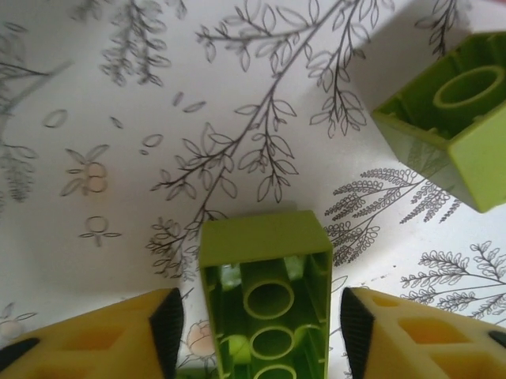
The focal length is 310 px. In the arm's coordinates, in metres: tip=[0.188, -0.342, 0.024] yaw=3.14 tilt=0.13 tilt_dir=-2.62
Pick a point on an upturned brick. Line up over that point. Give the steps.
Upturned brick: at (451, 118)
Where the gripper would land: (261, 302)
Offset right in the image ≈ 0.040 m
Offset up in the image ≈ 0.056 m
Image right, in the arm's axes = (cos(yaw), sin(yaw)) = (cos(3.14), sin(3.14)) = (-1.000, 0.002)
Image up, in the arm's axes = (-sin(yaw), cos(yaw)) = (-0.002, -1.000)
Move = offset right · image right + offset up · image up = 0.040 · (-1.000, 0.002) + 0.056 · (-0.002, -1.000) = (-0.040, -0.056) m
Target = tip + move = (0.188, -0.342) + (-0.040, -0.056) = (0.148, -0.398) m
Distance to move = √((-0.040)² + (-0.056)²) = 0.069 m
Lined up already (within 0.02 m)? 0.069 ≥ 0.02, so no
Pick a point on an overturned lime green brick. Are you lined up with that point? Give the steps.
Overturned lime green brick: at (265, 244)
Where the gripper would land: (261, 302)
Offset right in the image ≈ 0.000 m
Offset up in the image ≈ 0.027 m
Image right, in the arm's axes = (cos(yaw), sin(yaw)) = (cos(3.14), sin(3.14)) = (-1.000, 0.002)
Image up, in the arm's axes = (-sin(yaw), cos(yaw)) = (-0.002, -1.000)
Move = offset right · image right + offset up · image up = 0.000 · (-1.000, 0.002) + 0.027 · (-0.002, -1.000) = (0.000, -0.027) m
Target = tip + move = (0.188, -0.342) + (0.000, -0.027) = (0.188, -0.369) m
Distance to move = √(0.000² + (-0.027)²) = 0.027 m
Lined up (within 0.02 m)? 0.027 ≥ 0.02, so no
